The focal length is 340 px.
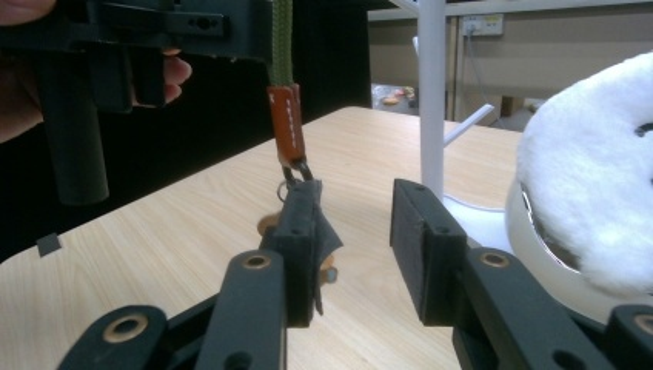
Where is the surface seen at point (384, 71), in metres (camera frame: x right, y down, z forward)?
(0.347, -0.671, 1.987)

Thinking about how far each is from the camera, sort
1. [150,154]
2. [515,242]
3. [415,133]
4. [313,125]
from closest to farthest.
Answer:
1. [515,242]
2. [415,133]
3. [313,125]
4. [150,154]

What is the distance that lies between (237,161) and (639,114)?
471mm

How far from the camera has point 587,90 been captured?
0.194 metres

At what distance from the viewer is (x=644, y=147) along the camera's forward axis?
17.4 centimetres

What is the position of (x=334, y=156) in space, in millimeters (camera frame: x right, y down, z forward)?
(14, -42, 499)

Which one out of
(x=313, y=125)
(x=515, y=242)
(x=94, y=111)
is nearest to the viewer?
(x=94, y=111)

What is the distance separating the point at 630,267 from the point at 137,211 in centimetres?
47.7

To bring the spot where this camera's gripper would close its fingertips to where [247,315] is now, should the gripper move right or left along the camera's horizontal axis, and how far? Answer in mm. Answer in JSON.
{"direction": "left", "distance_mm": 22}

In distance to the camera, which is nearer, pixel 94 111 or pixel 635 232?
pixel 635 232

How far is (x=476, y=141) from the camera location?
0.476m

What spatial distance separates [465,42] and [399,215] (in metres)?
1.734

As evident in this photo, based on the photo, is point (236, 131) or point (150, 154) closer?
point (150, 154)

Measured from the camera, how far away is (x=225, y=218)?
394mm

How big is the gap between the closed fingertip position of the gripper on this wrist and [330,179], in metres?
0.327

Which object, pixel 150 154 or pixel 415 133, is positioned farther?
pixel 150 154

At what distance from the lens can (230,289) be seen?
6.2 centimetres

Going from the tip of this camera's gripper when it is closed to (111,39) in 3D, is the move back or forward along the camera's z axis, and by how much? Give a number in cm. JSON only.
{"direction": "forward", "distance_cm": 2.3}

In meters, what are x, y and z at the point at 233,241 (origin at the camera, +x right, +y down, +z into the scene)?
(-0.097, 0.059, 0.352)

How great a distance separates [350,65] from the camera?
4.495 ft

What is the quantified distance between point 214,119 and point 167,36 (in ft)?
2.575

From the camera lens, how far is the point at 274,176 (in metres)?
0.467

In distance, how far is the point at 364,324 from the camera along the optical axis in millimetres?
244

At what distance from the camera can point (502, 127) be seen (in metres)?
1.996

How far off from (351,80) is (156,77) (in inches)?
51.21

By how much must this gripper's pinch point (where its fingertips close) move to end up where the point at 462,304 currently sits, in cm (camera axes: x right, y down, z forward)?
(2.0, 1.9, -4.1)

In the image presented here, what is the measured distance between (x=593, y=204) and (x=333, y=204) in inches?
9.84
